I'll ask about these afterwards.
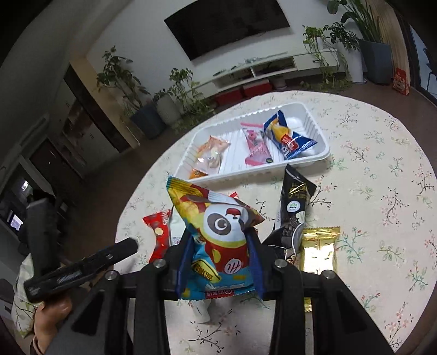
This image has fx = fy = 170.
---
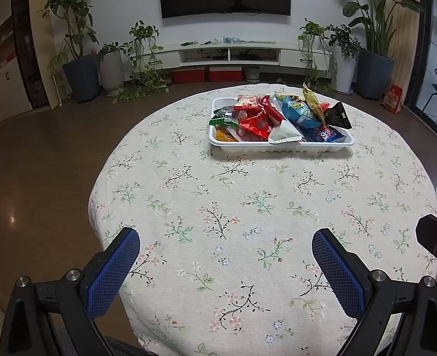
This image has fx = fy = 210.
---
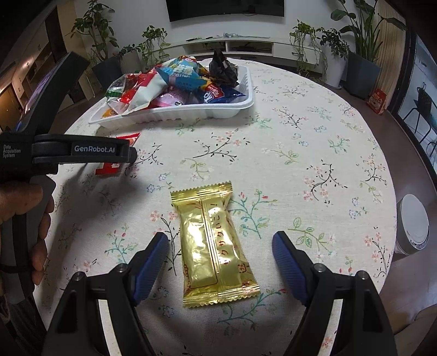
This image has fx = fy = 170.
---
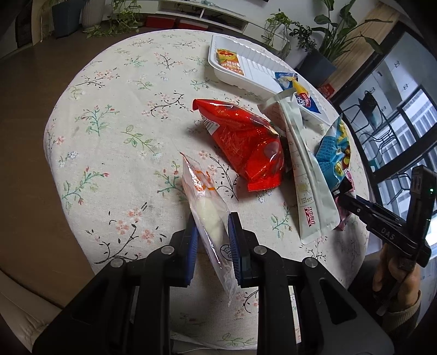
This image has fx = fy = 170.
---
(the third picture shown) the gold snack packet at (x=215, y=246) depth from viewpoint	10.5 cm
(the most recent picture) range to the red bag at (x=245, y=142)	15.1 cm
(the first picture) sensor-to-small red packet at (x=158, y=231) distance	20.4 cm
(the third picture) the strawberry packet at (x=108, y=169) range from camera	16.9 cm
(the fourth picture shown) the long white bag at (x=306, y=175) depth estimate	15.1 cm
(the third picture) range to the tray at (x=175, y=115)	20.1 cm
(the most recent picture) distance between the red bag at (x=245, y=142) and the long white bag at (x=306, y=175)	7.0 cm
